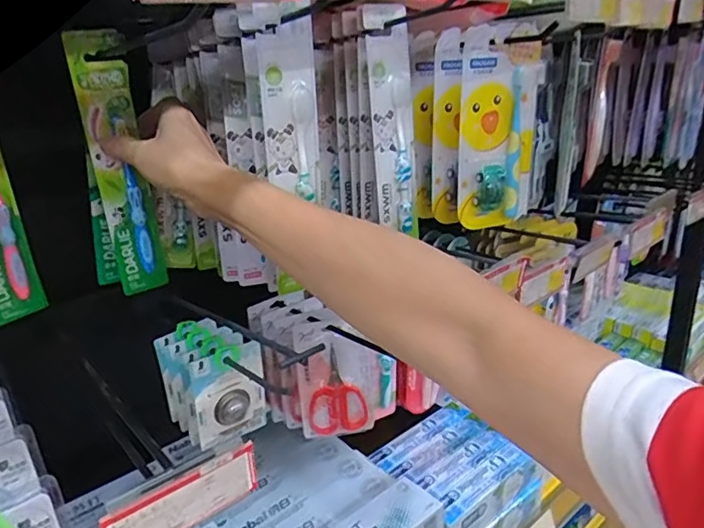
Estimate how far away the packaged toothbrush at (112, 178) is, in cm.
46.6
